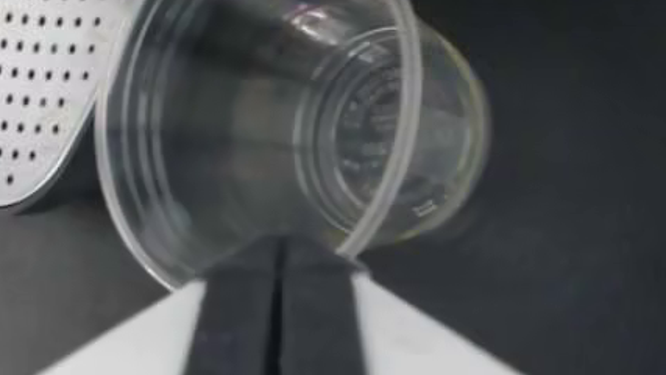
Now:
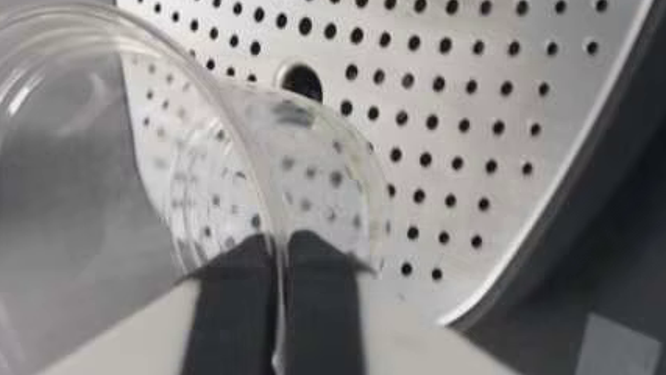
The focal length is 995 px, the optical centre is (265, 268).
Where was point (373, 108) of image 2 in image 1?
[5, 41]
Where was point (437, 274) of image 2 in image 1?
[32, 156]
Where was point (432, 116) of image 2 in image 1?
[38, 45]
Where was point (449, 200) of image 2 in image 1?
[44, 104]
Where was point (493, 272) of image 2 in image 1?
[63, 150]
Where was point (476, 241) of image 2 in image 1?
[57, 131]
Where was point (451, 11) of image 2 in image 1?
out of view
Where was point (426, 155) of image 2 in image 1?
[34, 73]
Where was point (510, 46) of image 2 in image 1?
out of view
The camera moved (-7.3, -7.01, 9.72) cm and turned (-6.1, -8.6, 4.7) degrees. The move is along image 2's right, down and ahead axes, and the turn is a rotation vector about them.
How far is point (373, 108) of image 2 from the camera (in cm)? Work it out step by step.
Match in image 1: (5, 41)
Lens distortion: small
With the camera's turn undone = (5, 41) rotated by (6.1, 8.6, -4.7) degrees = (133, -49)
Disparity in x = 133 − 373 = -240 px
Pixels from centre = 133 − 265 = -132 px
Depth = (focal length × move right − pixels from centre × move ahead) / disparity = (995 × (-7.3) − (-132) × 9.72) / (-240) = (-7263.5 − (-1283.04)) / (-240) = -5980.46 / (-240) = 24.9 cm
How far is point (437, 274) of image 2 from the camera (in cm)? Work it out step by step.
Match in image 1: (32, 156)
Lens distortion: small
With the camera's turn undone = (32, 156) rotated by (6.1, 8.6, -4.7) degrees = (170, 64)
Disparity in x = 170 − 437 = -267 px
Pixels from centre = 170 − 265 = -95 px
Depth = (focal length × move right − pixels from centre × move ahead) / disparity = (995 × (-7.3) − (-95) × 9.72) / (-267) = (-7263.5 − (-923.4)) / (-267) = -6340.1 / (-267) = 23.7 cm
